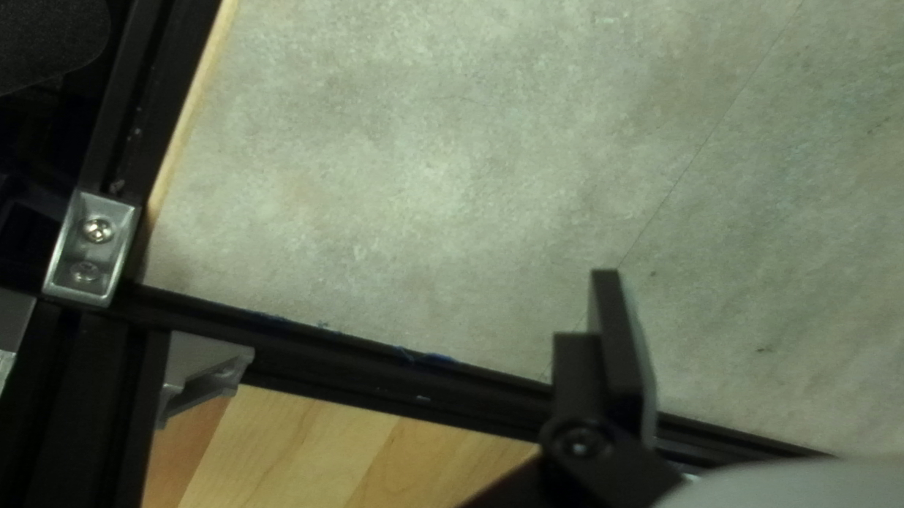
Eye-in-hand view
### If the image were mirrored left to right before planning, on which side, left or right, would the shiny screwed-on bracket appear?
right

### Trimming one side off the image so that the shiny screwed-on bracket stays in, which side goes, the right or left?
right

